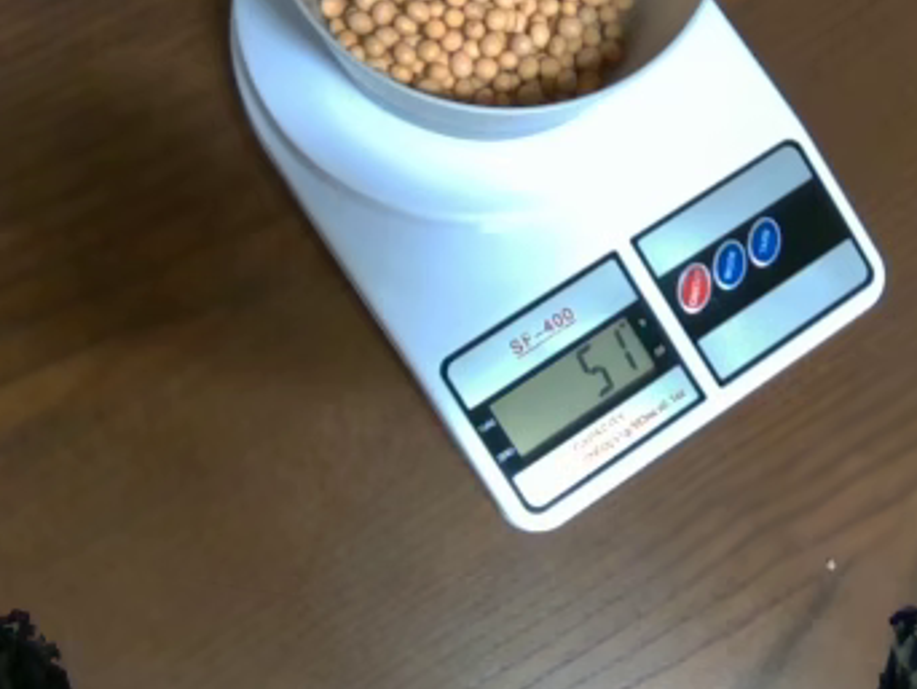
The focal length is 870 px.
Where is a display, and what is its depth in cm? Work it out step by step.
Location: (604, 363)
Edge pixels: (505, 429), (640, 341)
Apparent size = sqrt((640 - 505)^2 + (429 - 341)^2) = 161 px
True size ≈ 5.1 cm
Distance = focal length * true size / apparent size = 870 * 5.1 / 161 = 27.6 cm
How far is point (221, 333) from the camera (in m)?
0.279
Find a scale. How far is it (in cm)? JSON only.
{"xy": [604, 266], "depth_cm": 27.3}
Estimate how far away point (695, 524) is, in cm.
28.6
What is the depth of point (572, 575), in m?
0.279
